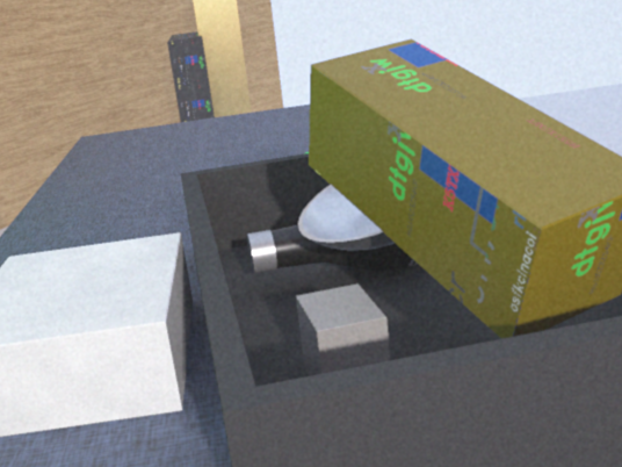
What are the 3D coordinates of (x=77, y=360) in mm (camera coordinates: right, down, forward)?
(-128, 69, 390)

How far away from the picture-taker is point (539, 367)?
11.23 inches

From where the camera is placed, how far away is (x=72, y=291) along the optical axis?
0.447 metres

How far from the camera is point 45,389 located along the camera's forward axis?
393 millimetres

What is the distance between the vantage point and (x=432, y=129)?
366mm

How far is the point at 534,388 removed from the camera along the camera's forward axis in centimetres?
28.8

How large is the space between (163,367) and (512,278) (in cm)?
19.2

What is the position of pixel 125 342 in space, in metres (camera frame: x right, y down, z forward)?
(-0.101, 0.059, 0.390)

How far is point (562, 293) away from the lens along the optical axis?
0.342 metres

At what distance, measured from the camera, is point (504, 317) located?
0.342m

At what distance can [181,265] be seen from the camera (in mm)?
509

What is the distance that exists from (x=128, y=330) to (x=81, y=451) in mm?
68
